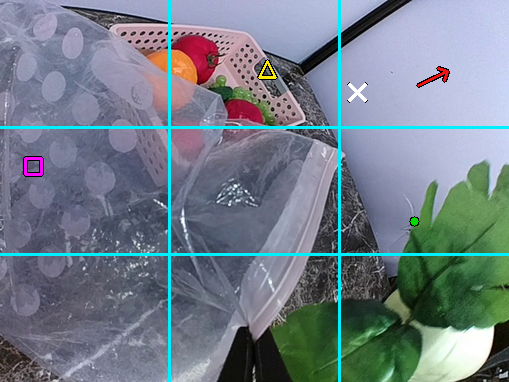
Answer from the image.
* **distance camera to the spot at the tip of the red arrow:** 53.9 centimeters
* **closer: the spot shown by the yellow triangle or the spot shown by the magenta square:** the spot shown by the magenta square
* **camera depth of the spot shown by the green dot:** 66.2 centimeters
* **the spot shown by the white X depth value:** 73.6 centimeters
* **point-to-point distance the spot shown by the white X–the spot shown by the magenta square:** 80.3 centimeters
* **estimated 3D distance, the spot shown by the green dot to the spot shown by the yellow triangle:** 56.4 centimeters
